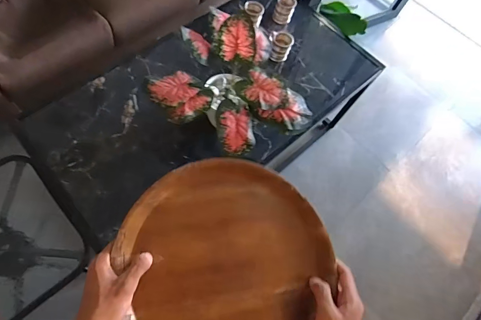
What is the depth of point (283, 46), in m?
1.271
